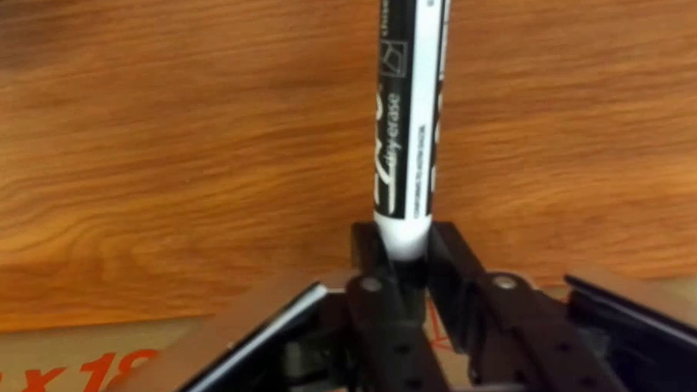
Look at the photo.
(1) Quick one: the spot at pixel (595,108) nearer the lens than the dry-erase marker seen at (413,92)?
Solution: no
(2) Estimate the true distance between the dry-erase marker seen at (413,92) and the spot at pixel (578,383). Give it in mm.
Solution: 75 mm
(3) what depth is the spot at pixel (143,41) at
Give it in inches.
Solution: I'd say 8.5 in.
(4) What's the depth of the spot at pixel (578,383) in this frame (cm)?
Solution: Its depth is about 9.3 cm.
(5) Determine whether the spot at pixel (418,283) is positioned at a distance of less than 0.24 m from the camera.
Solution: yes
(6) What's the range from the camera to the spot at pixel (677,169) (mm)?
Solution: Somewhere near 247 mm.
